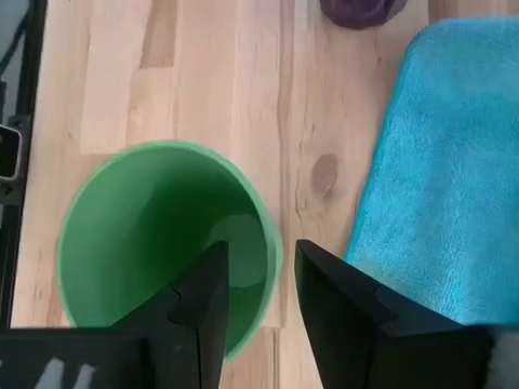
**Is a small rightward camera yaw a good way to centre the green cup at [167, 200]?**
no

**Pulling the cloth at [462, 232] to centre it in the picture: is the leading edge its right or left side?**
left

**If the left half of the photo were blacked out, could you still see the green cup at [167, 200]?**
no

